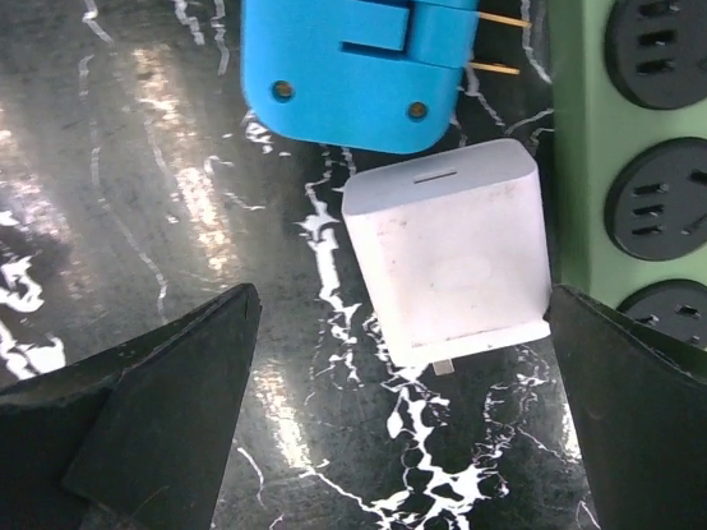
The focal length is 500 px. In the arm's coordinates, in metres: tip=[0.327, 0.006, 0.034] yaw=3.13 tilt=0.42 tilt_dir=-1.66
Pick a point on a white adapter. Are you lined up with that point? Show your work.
White adapter: at (447, 226)
Where the gripper would land: (402, 294)
Error right in the image ≈ 0.012 m
Error up in the image ≈ 0.025 m
Image right, in the arm's axes = (cos(yaw), sin(yaw)) = (cos(3.13), sin(3.13)) = (-1.000, 0.012)
Image up, in the arm's axes = (-sin(yaw), cos(yaw)) = (-0.012, -1.000)
Move = error right × image right + error up × image up = 0.012 × (-1.000, 0.012) + 0.025 × (-0.012, -1.000) = (-0.012, -0.025) m
Target = tip + move = (0.327, 0.006) + (-0.012, -0.025) = (0.315, -0.019) m
Distance to move = √((-0.012)² + (-0.025)²) = 0.028 m
Lined up (within 0.02 m)? 0.028 ≥ 0.02, so no
